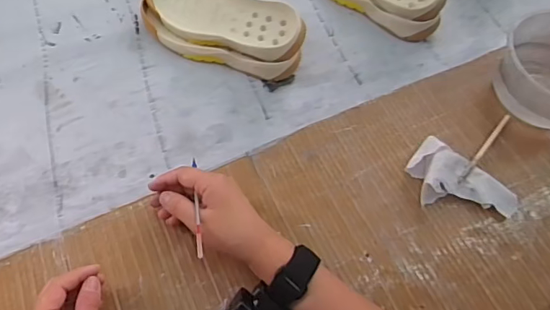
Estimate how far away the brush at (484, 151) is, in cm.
50.7
